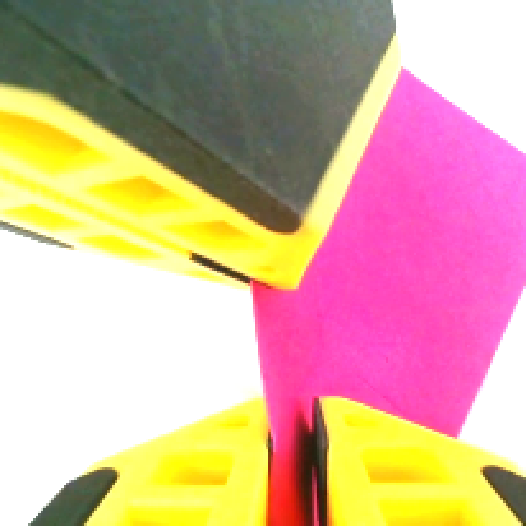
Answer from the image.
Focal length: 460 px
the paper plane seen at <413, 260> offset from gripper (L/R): 35 mm right
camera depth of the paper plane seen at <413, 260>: 139 mm
